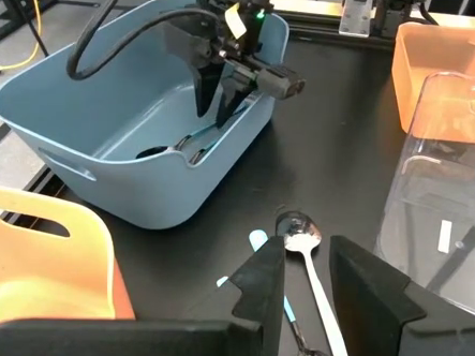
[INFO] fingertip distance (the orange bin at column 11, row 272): 304 millimeters.
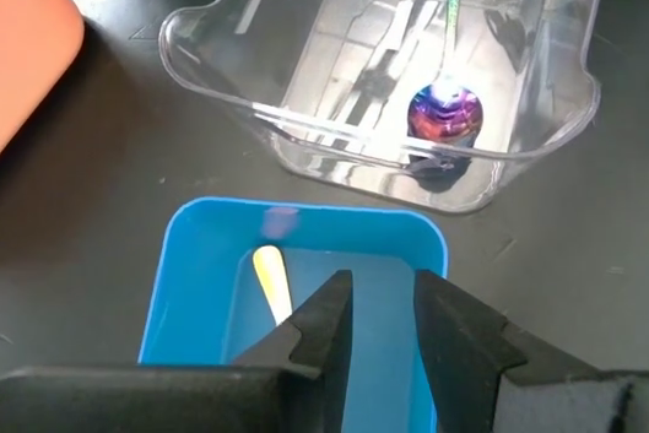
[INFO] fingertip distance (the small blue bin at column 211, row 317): 146 millimeters.
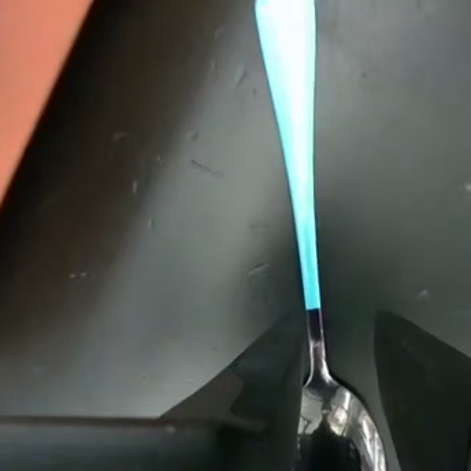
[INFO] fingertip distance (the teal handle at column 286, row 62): 84 millimeters.
